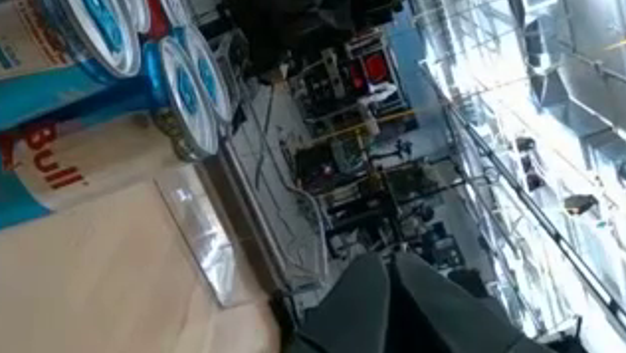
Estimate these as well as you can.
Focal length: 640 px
The depth of point (420, 231) is 15.3 ft.
Point (450, 238) is at a depth of 15.2 ft.
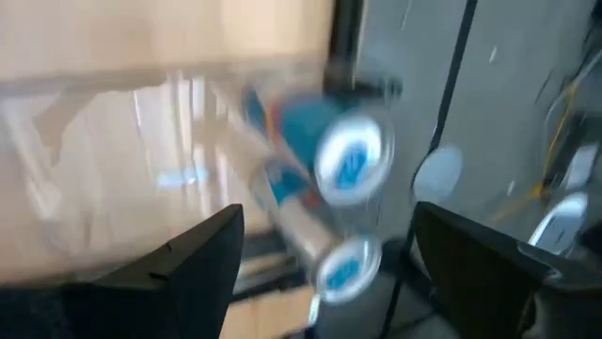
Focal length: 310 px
The depth of point (356, 110) is 0.5 ft.
Point (213, 222) is at a depth of 0.3 ft.
